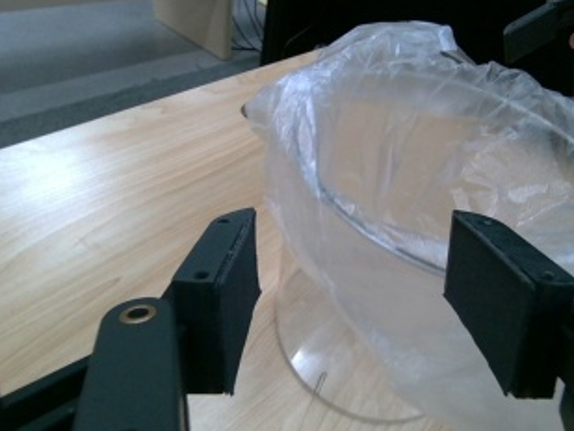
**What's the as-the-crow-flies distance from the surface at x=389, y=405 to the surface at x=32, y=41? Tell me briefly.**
Straight line: 85.4 inches.

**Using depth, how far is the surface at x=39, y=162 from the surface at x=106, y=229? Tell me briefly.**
Around 4.2 inches.

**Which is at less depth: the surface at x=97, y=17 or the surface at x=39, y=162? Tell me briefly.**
I'd say the surface at x=39, y=162.

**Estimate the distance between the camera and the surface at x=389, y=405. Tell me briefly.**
10.0 inches from the camera.

